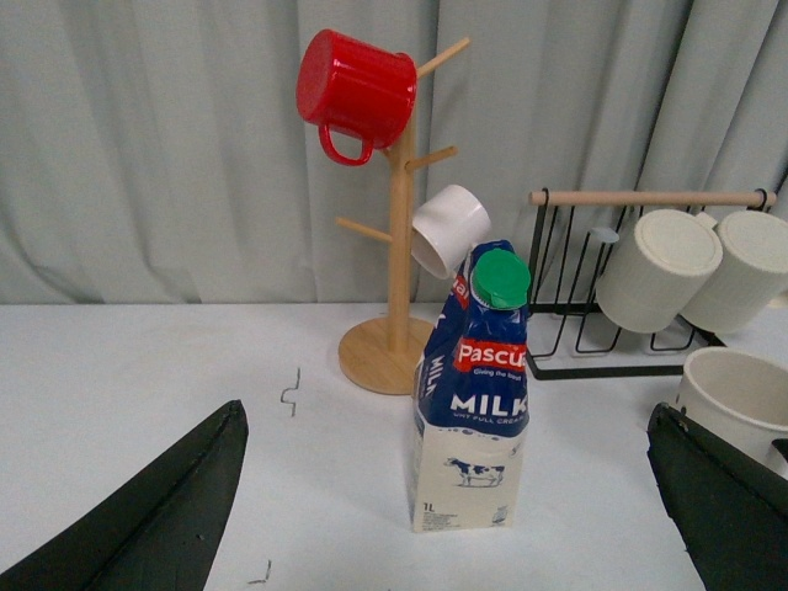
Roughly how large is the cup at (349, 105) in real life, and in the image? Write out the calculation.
Real size: about 8.5 cm
Opposite edges: (332, 159), (370, 45)
Apparent size = sqrt((370 - 332)^2 + (159 - 45)^2) = 120 px
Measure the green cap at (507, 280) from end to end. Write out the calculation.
Real size: about 2.9 cm
Opposite edges: (473, 272), (528, 285)
Apparent size = sqrt((528 - 473)^2 + (285 - 272)^2) = 57 px
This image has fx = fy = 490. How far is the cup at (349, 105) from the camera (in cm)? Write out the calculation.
Distance from the camera = focal length * real size / apparent size = 490 * 8.5 / 120 = 34.7 cm
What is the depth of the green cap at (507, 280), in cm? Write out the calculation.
Distance from the camera = focal length * real size / apparent size = 490 * 2.9 / 57 = 24.9 cm
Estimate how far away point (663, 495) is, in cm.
9.6
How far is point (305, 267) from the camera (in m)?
0.583
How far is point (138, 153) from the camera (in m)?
0.490
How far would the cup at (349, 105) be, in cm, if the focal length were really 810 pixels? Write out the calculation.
Distance from the camera = focal length * real size / apparent size = 810 * 8.5 / 120 = 57.4 cm
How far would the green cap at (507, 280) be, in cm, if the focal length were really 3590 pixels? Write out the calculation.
Distance from the camera = focal length * real size / apparent size = 3590 * 2.9 / 57 = 182.6 cm
